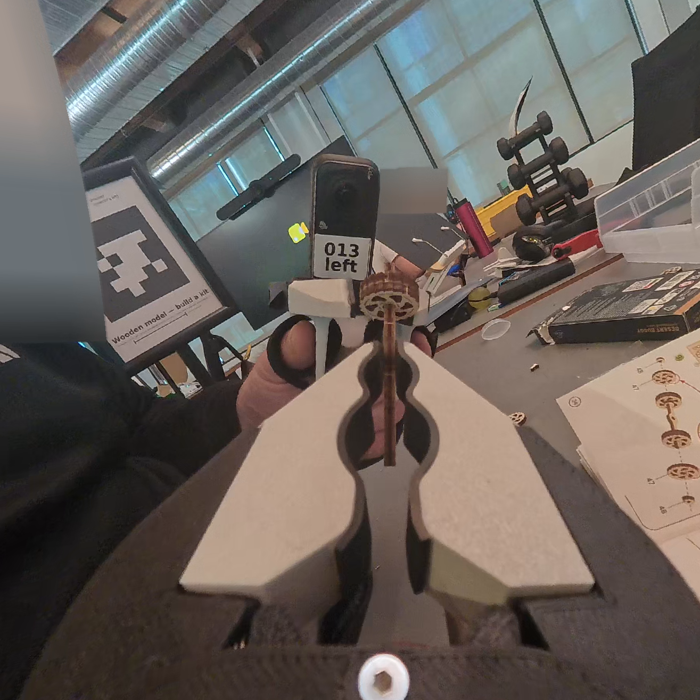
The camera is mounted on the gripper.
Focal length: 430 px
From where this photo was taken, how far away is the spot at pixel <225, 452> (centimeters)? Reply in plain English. Approximately 8.9 centimeters.
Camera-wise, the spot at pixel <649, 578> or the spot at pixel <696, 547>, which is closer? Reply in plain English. The spot at pixel <649, 578> is in front.
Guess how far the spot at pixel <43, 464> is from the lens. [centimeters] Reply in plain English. It's about 25.2 centimeters away.
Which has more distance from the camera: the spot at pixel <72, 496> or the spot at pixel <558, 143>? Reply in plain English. The spot at pixel <558, 143> is farther.
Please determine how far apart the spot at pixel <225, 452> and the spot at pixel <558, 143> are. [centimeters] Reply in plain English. roughly 129.8 centimeters
